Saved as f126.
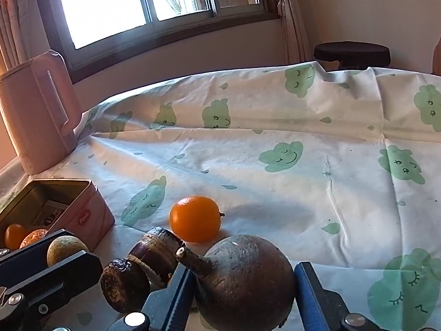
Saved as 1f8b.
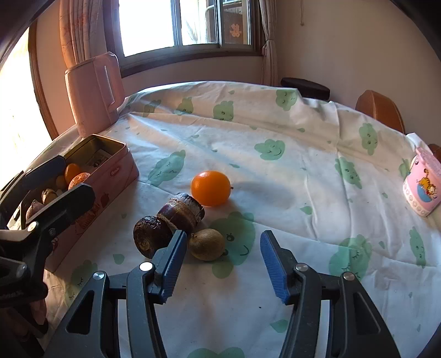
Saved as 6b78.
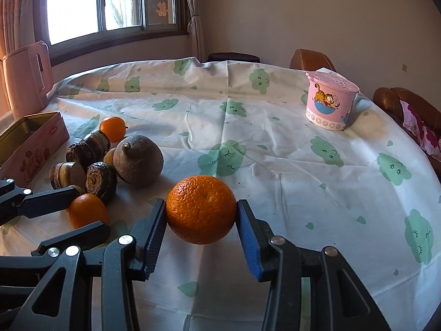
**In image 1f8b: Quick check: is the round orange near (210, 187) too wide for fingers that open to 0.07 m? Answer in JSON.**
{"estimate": false}

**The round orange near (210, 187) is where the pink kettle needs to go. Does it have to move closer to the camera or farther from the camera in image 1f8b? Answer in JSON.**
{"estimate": "closer"}

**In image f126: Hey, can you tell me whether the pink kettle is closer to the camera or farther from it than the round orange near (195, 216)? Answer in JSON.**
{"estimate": "farther"}

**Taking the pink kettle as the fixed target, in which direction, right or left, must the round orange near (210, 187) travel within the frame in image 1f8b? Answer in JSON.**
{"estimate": "left"}

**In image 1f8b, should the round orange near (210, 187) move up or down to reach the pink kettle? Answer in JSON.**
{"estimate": "up"}

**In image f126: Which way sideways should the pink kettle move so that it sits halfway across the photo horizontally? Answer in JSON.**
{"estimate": "right"}

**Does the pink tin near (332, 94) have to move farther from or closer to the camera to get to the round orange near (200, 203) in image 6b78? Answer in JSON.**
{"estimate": "closer"}

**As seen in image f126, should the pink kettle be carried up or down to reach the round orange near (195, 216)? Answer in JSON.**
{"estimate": "down"}

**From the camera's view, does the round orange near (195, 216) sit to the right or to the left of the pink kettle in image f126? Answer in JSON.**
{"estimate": "right"}

